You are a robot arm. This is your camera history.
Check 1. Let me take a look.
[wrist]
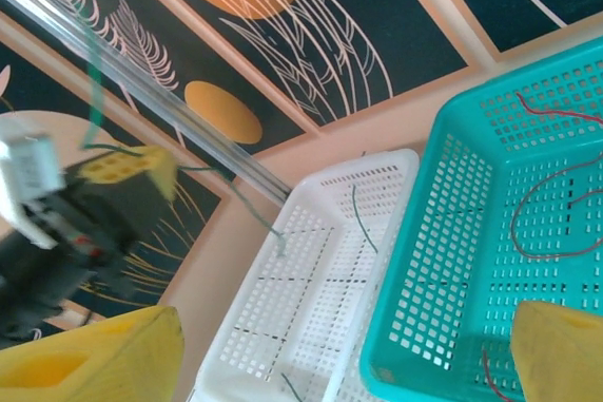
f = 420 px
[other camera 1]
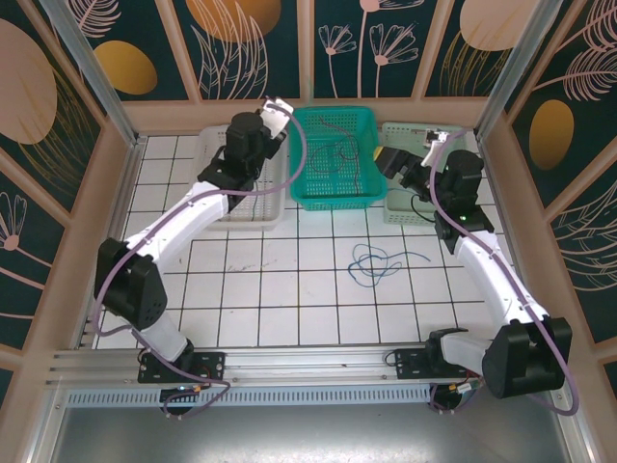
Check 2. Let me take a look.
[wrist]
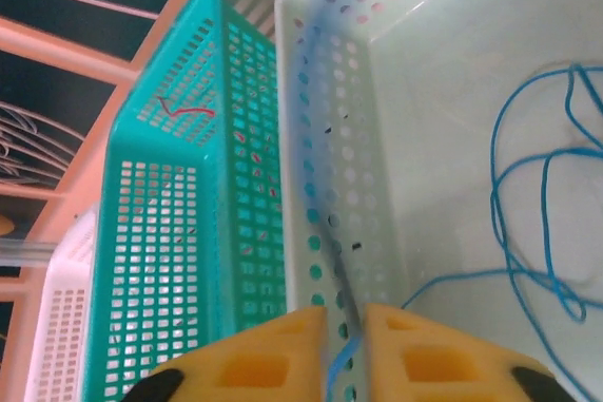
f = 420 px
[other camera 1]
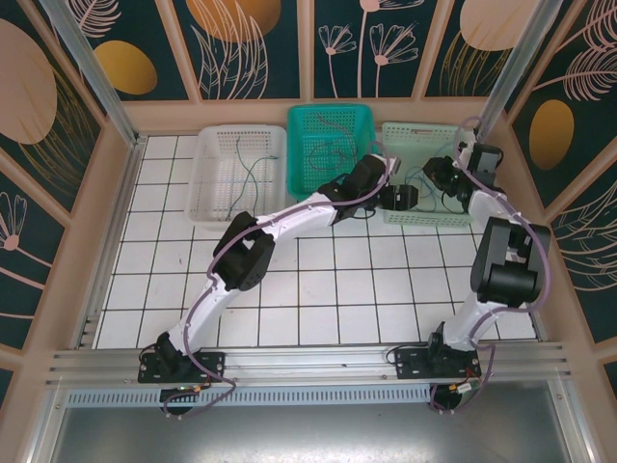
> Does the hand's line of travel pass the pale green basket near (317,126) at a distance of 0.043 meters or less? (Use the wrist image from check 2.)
Yes
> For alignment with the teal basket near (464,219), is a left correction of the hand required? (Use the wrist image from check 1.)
No
